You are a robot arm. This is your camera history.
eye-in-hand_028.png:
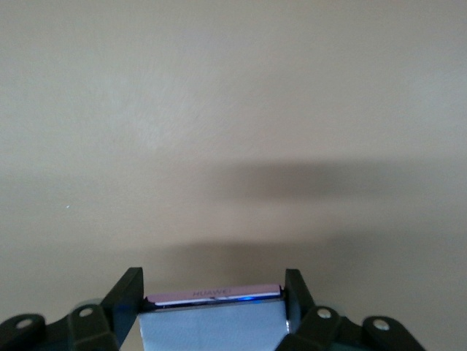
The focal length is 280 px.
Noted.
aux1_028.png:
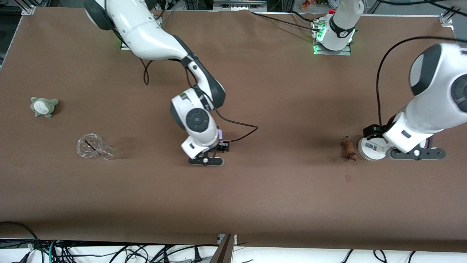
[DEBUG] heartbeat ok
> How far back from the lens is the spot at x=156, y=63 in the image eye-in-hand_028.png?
Its depth is about 214 millimetres.
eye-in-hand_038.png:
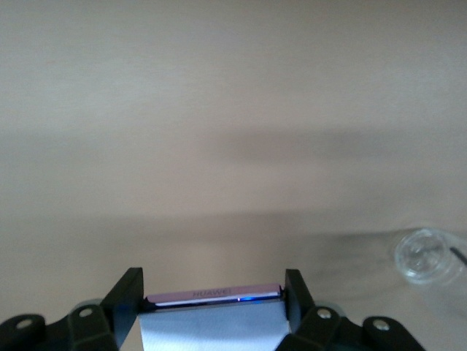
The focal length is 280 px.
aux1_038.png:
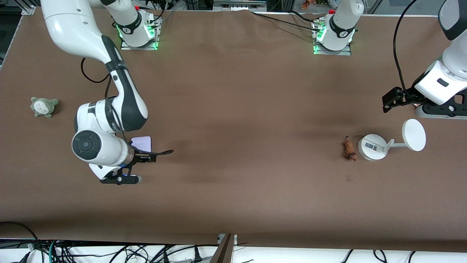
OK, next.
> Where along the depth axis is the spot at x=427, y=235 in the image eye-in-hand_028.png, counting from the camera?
226 millimetres or so.
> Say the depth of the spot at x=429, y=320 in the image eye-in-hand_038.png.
I'd say 323 millimetres.
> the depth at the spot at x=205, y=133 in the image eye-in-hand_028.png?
I'd estimate 220 millimetres.
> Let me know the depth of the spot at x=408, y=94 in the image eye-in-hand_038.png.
That's 266 millimetres.
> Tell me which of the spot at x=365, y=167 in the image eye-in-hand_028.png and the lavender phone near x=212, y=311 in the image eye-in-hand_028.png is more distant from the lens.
It's the spot at x=365, y=167 in the image eye-in-hand_028.png.
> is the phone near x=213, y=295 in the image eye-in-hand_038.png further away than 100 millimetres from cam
Yes.
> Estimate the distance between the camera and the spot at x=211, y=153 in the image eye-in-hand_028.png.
222 millimetres.
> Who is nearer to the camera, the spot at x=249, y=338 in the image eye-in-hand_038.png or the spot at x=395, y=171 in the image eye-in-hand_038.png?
It looks like the spot at x=249, y=338 in the image eye-in-hand_038.png is nearer.
